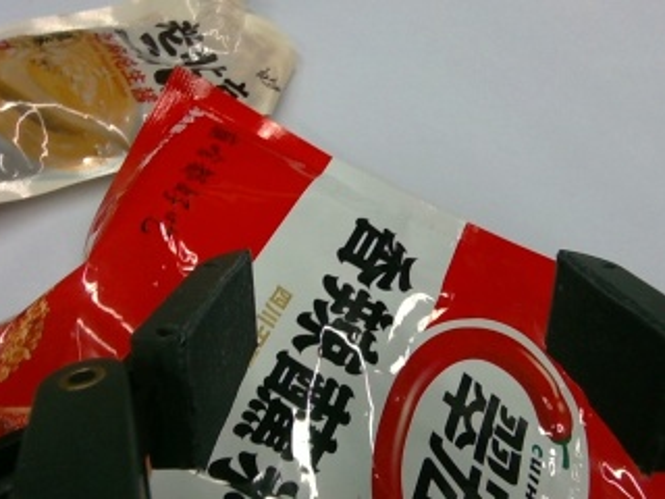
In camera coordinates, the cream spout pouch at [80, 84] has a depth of 16.7 cm.
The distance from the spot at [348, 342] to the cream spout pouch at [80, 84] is 13.3 cm.
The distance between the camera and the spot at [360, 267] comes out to 15.0 cm.
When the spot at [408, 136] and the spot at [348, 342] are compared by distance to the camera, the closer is the spot at [348, 342].
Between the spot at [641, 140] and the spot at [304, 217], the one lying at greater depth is the spot at [641, 140].
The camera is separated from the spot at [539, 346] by 14.7 cm.
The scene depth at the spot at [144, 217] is 13.1 cm.
